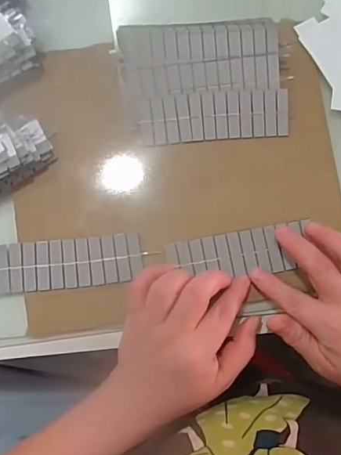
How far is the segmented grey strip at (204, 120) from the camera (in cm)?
38.3
